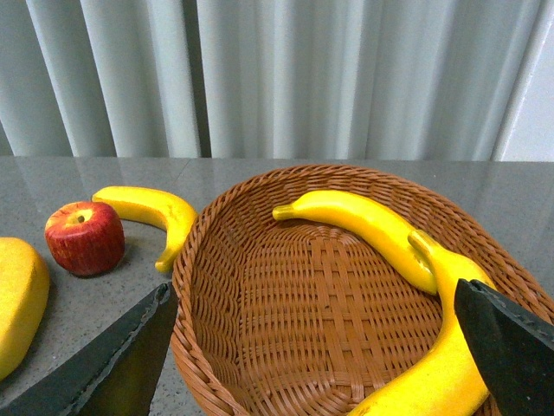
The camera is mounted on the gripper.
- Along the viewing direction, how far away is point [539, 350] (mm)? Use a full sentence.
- Point [539, 350] sits 73mm from the camera.
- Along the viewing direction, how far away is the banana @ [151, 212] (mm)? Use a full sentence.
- The banana @ [151, 212] sits 399mm from the camera.
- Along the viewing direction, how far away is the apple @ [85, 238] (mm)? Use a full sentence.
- The apple @ [85, 238] sits 318mm from the camera.
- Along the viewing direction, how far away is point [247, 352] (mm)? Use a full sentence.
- Point [247, 352] sits 253mm from the camera.
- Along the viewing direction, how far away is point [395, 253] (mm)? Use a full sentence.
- Point [395, 253] sits 319mm from the camera.
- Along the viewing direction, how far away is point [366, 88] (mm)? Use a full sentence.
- Point [366, 88] sits 589mm from the camera.
